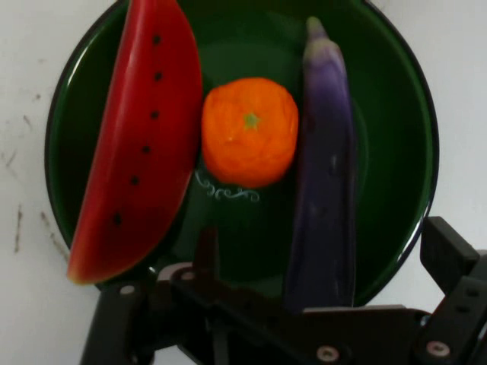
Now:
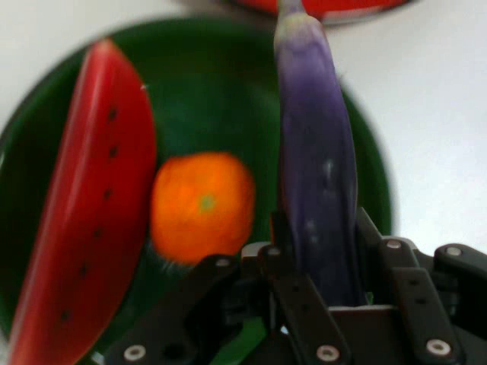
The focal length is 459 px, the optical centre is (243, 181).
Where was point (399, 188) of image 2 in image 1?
[450, 119]
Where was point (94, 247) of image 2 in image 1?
[149, 162]
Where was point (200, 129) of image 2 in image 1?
[247, 65]
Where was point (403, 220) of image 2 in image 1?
[455, 152]
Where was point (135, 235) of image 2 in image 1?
[186, 161]
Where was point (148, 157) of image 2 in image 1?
[198, 87]
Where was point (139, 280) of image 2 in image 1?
[192, 209]
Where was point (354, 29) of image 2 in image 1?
out of view
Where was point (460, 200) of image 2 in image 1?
out of view
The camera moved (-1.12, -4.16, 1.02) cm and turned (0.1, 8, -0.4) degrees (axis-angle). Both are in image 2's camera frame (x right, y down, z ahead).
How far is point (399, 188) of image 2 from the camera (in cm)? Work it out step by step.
Match in image 1: (450, 119)
Lens distortion: small
With the camera's turn undone = (450, 119) rotated by (-0.1, -8, 0.4) degrees = (377, 124)
Shift in y = 124 − 188 = -64 px
Pixels from centre = 124 − 181 = -57 px
Depth = (focal length × move down − pixels from centre × move ahead) / shift = (459 × (-4.16) − (-57) × 1.02) / (-64) = (-1909.44 − (-58.14)) / (-64) = -1851.3 / (-64) = 28.9 cm
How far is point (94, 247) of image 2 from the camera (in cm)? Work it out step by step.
Match in image 1: (149, 162)
Lens distortion: small
With the camera's turn undone = (149, 162) rotated by (-0.1, -8, 0.4) degrees = (80, 161)
Shift in y = 161 − 247 = -86 px
Pixels from centre = 161 − 181 = -20 px
Depth = (focal length × move down − pixels from centre × move ahead) / shift = (459 × (-4.16) − (-20) × 1.02) / (-86) = (-1909.44 − (-20.4)) / (-86) = -1889.04 / (-86) = 22.0 cm
